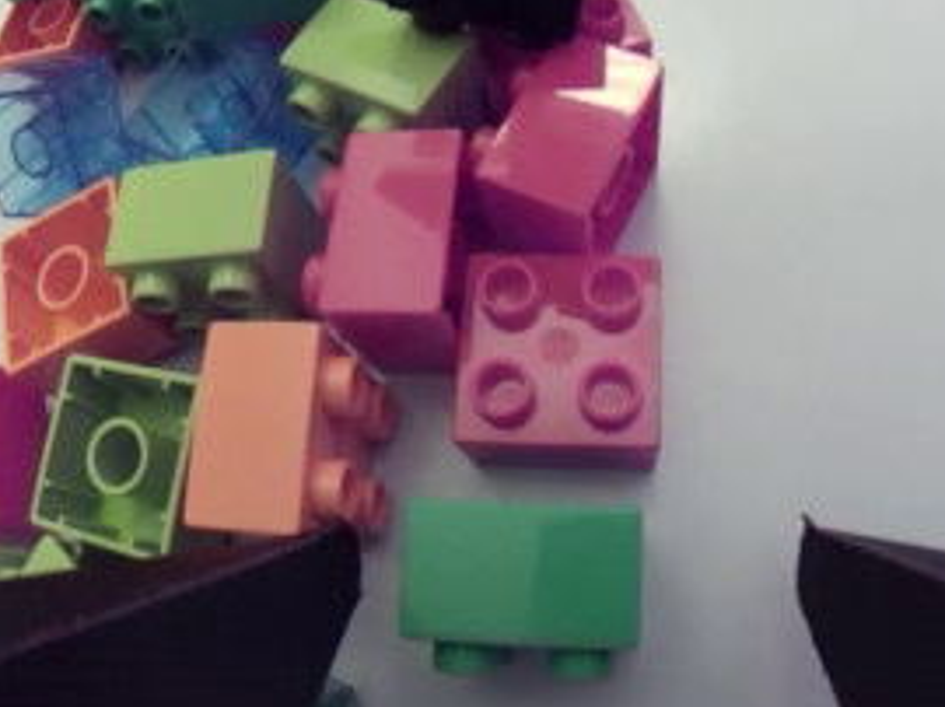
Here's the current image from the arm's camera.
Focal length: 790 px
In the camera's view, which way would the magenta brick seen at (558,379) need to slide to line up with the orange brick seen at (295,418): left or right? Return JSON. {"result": "left"}
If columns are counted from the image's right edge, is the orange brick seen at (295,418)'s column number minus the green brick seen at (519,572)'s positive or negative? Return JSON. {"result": "positive"}
